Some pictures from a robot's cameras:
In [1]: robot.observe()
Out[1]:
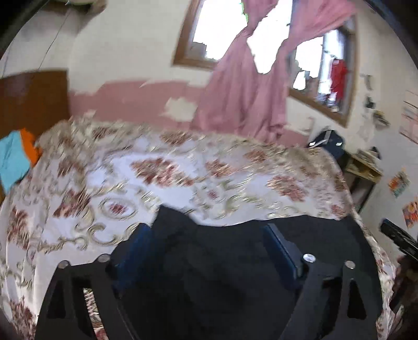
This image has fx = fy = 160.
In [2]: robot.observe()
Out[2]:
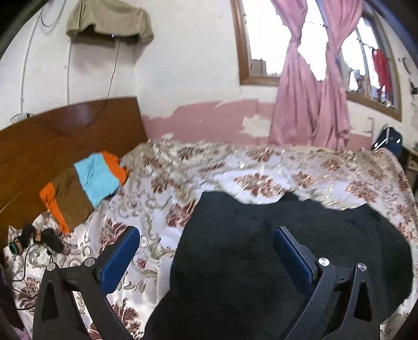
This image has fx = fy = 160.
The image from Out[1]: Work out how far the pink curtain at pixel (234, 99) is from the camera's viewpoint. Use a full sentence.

By my estimate, the pink curtain at pixel (234, 99) is 99.3 centimeters from the camera.

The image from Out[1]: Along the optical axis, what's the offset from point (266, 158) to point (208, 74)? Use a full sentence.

Along the optical axis, point (208, 74) lies beyond point (266, 158) by 13.5 centimeters.

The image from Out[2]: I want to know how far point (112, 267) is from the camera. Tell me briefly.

Point (112, 267) has a depth from the camera of 6.7 centimeters.

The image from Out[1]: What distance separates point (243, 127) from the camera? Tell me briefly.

Looking through the camera, point (243, 127) is about 110.1 centimeters away.

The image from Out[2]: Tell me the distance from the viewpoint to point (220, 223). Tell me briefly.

The camera sees point (220, 223) at a depth of 22.0 centimeters.

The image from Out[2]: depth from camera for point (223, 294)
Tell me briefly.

From the lens, point (223, 294) is about 14.0 centimeters away.

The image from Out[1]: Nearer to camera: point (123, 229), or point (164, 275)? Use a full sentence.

Comparing point (123, 229) with point (164, 275), the nearer to the camera is point (164, 275).

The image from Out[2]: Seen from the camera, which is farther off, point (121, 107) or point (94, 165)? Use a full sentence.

Of the pair point (121, 107) and point (94, 165), the one farther out is point (121, 107).

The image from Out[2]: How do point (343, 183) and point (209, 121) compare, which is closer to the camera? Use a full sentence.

Between point (343, 183) and point (209, 121), the one closer to the camera is point (343, 183).

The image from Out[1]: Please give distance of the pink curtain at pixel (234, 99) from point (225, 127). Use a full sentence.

The pink curtain at pixel (234, 99) and point (225, 127) are 21.6 centimeters apart.

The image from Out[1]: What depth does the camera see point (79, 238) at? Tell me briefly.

The distance between the lens and point (79, 238) is 19.8 centimeters.

